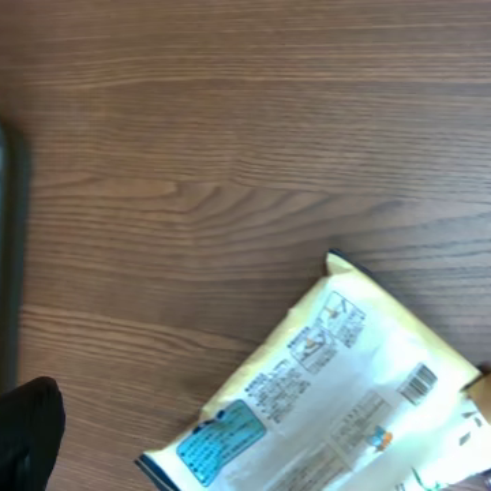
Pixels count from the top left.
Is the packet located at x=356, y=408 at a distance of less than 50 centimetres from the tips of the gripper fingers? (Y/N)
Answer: Y
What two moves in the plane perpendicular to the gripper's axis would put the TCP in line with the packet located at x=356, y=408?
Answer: 4.8 centimetres to the right; 16.0 centimetres down
